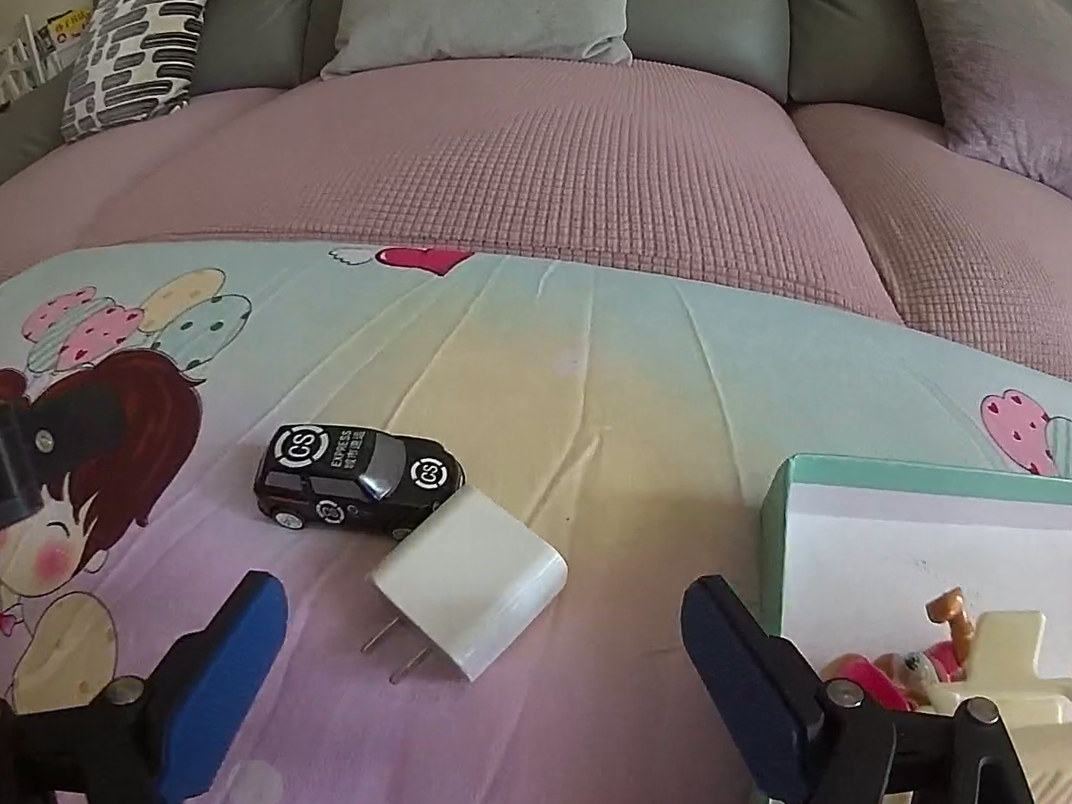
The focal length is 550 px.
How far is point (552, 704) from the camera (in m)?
0.140
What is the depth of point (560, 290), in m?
0.258
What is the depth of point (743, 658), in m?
0.081
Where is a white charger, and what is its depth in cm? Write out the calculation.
Position in the image: (471, 574)
Edge pixels: (401, 543), (506, 648)
Span in pixels = √((506 - 401)² + (648 - 543)²) = 148 px
True span ≈ 4.1 cm
Distance = focal length × true span / span in pixels = 550 × 4.1 / 148 = 15.2 cm
